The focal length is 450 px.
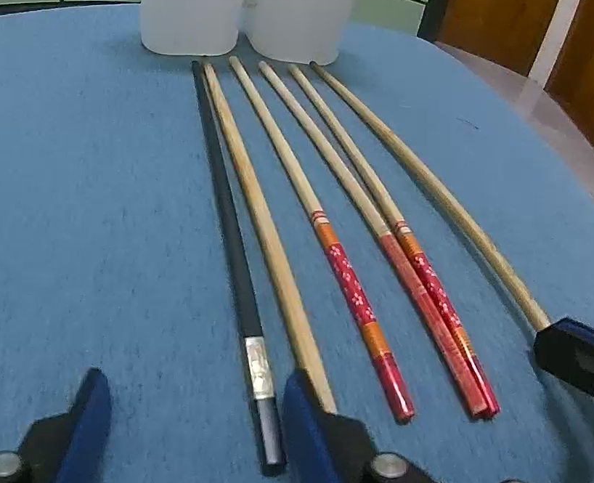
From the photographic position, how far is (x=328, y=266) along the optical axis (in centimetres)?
17.1

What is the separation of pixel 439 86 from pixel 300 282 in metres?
0.26

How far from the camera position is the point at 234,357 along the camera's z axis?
134 mm

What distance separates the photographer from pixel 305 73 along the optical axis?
0.29 meters

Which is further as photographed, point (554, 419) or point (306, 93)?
point (306, 93)

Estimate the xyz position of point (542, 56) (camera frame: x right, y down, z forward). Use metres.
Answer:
(1.635, -1.179, 2.386)

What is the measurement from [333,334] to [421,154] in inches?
5.65

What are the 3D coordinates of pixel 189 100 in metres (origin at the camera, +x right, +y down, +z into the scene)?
(-0.057, -0.079, 0.235)

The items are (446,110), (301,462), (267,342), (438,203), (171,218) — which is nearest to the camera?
(301,462)

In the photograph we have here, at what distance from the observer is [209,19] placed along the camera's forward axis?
0.851 ft

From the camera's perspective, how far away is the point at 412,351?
0.15 meters

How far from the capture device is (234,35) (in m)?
0.28

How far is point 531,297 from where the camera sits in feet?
0.58

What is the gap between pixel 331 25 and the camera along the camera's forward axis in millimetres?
285

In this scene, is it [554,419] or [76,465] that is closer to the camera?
[76,465]

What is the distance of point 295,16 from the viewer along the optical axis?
10.81 inches

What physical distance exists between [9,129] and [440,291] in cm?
21.6

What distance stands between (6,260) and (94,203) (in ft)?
0.14

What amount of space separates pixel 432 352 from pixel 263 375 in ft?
0.22

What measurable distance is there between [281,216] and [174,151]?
61 millimetres

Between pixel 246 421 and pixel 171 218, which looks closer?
pixel 246 421

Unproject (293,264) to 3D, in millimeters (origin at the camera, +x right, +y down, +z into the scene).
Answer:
(-1, 8, 168)

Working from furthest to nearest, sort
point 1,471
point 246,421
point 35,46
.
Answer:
1. point 35,46
2. point 246,421
3. point 1,471
